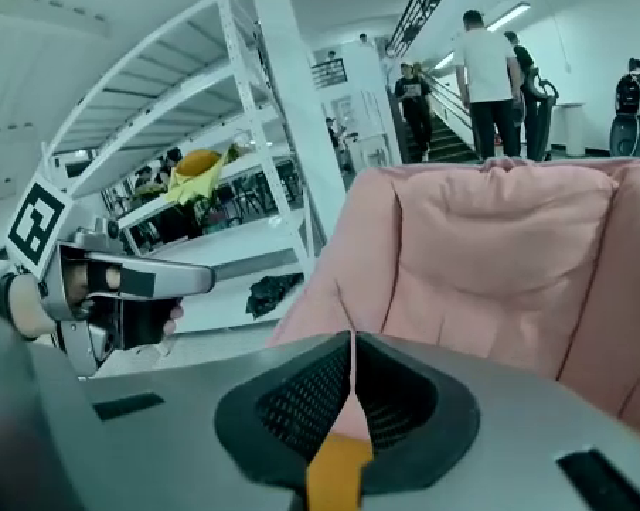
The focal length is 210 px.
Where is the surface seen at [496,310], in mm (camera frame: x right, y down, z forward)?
(277, 98, 270)

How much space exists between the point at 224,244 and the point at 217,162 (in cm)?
55.9

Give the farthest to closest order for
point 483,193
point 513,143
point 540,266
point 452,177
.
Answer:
point 513,143, point 452,177, point 483,193, point 540,266

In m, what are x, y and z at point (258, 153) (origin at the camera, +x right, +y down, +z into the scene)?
(-0.272, -0.425, 0.842)

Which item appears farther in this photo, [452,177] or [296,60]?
[296,60]

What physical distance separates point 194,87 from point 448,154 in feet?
11.656

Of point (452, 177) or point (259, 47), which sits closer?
point (452, 177)

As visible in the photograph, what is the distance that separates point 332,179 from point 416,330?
3.708 ft

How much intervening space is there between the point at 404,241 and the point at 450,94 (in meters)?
4.628

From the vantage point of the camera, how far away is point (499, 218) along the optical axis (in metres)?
0.235

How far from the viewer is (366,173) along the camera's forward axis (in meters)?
0.467

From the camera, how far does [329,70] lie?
11.711ft

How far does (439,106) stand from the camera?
3.315 metres

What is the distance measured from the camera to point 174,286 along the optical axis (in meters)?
0.153

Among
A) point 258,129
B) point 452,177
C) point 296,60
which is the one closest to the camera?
point 452,177

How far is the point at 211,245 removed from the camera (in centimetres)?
137.8

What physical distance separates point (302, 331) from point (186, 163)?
0.940 m

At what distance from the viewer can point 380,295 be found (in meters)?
0.434

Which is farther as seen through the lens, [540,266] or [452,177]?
[452,177]

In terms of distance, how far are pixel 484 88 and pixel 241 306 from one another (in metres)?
2.604

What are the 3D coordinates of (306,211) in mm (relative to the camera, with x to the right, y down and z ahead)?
(-89, -278, 1345)

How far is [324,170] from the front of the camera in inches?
50.53

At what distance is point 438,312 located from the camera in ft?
1.152
